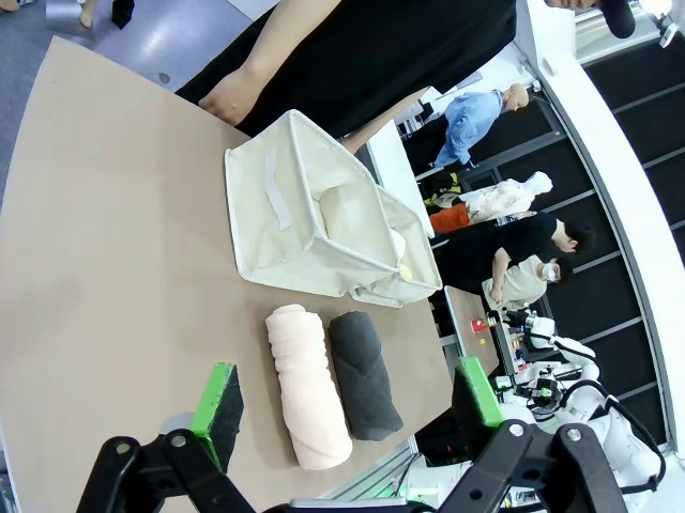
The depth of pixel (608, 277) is 11.0 ft.
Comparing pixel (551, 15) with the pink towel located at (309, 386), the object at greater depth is pixel (551, 15).
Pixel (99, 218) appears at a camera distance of 1.1 ft.
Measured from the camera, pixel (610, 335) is 10.8 ft away.
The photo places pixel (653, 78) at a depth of 9.8 ft.
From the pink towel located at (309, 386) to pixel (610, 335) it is 13.2 ft.
